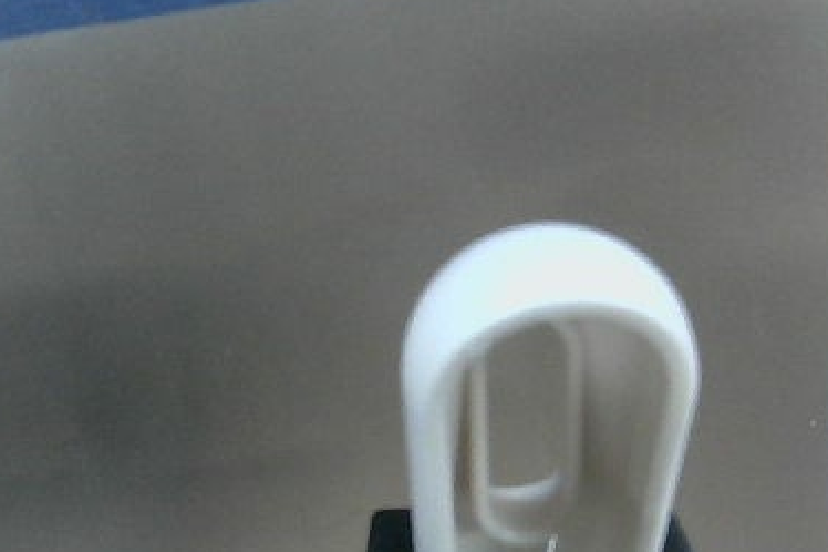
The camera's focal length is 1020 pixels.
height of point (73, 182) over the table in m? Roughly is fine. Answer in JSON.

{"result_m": 0.00}

